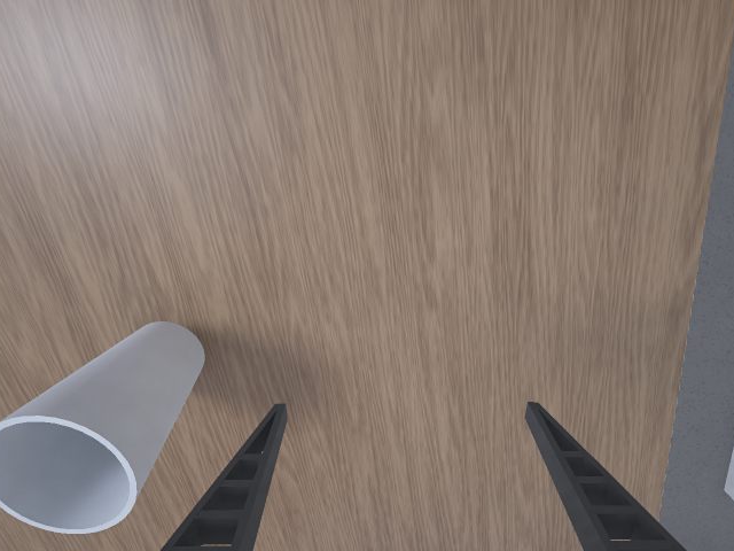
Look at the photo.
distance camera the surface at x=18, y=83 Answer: ~22.5 centimeters
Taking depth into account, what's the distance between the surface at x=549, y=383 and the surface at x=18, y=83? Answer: ~36.5 centimeters
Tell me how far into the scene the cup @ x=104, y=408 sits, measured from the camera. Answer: ~18.9 centimeters
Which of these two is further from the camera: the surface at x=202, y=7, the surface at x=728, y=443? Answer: The surface at x=728, y=443
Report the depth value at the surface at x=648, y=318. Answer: ~26.5 centimeters
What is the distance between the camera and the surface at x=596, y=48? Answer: ~21.0 centimeters
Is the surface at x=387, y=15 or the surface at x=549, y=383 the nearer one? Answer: The surface at x=387, y=15
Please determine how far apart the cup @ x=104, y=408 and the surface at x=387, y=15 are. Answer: ~23.1 centimeters
